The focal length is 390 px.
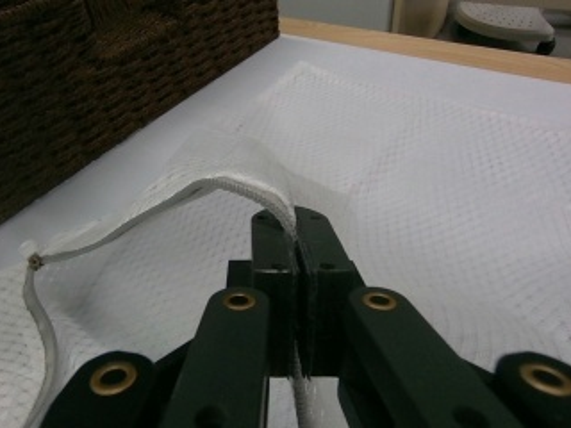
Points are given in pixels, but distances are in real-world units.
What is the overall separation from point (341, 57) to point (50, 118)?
0.915ft

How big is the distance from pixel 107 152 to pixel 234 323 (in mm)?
295

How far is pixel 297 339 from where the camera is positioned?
3.34 inches

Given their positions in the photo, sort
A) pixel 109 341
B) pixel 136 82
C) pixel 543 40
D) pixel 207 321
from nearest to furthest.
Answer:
pixel 207 321, pixel 109 341, pixel 136 82, pixel 543 40

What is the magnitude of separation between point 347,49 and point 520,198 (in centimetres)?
24.8

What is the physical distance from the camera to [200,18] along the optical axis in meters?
0.341

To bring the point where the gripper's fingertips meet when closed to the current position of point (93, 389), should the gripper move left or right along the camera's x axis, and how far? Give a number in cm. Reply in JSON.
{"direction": "left", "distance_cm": 2.6}

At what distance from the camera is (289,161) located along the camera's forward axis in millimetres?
289

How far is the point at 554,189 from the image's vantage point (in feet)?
0.820

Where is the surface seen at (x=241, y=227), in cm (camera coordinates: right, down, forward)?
(-2.8, 0.8, 24.5)

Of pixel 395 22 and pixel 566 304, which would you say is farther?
pixel 395 22

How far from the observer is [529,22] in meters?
1.512

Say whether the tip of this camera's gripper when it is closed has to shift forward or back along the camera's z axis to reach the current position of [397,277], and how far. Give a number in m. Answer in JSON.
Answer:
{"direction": "forward", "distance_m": 0.099}

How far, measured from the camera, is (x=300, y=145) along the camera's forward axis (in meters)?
0.302

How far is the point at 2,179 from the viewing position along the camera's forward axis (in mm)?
250

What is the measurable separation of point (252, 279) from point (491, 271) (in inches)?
6.83

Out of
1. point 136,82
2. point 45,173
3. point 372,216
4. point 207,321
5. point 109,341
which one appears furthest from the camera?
point 136,82

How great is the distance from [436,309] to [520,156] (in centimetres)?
14.2

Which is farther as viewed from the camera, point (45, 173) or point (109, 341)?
point (45, 173)

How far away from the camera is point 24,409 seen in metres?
0.174

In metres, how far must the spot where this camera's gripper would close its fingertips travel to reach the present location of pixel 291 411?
0.095

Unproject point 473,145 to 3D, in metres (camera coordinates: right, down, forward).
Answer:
(0.132, -0.049, 0.286)

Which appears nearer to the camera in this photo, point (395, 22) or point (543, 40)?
point (395, 22)

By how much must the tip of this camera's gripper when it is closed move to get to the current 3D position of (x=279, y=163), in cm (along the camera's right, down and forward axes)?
(-0.4, -4.4, 17.5)

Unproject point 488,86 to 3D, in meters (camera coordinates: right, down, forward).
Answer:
(0.169, -0.107, 0.339)

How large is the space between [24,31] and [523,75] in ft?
1.323

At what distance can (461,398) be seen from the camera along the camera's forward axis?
50 millimetres
